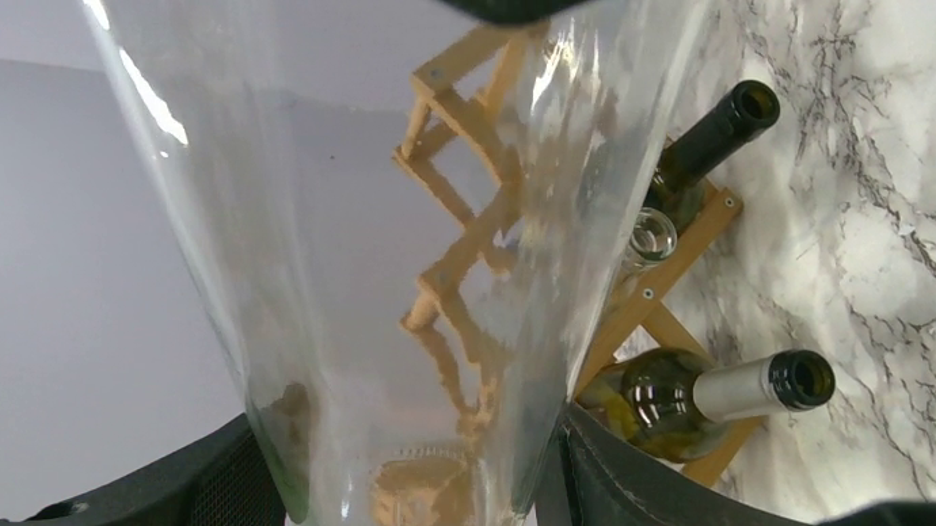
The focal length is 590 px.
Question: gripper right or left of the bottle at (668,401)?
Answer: Left.

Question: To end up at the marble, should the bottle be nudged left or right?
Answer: Right.

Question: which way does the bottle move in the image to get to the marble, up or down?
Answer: Up.

